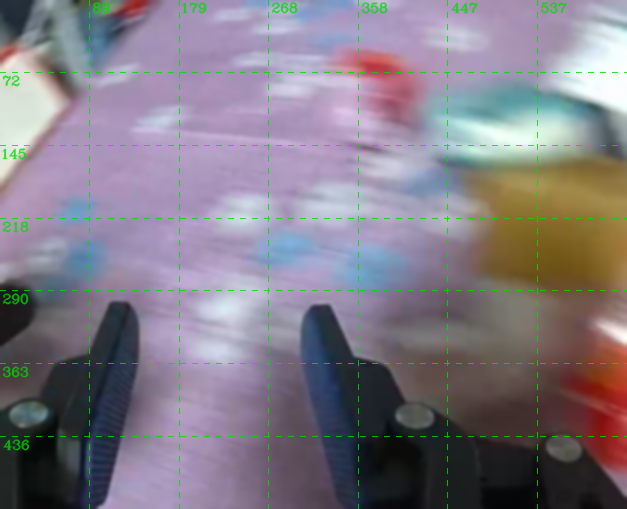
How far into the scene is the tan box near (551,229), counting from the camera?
~146 mm
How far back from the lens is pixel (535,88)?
~244 mm
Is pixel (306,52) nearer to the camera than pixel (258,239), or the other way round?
pixel (258,239)
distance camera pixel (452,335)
~190 mm
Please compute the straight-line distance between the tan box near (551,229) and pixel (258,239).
~137 mm
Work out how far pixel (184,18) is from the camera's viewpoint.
~386 mm
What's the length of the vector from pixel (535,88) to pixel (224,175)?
~176 mm
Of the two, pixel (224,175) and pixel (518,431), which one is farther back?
pixel (224,175)
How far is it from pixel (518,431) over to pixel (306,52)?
~254 mm
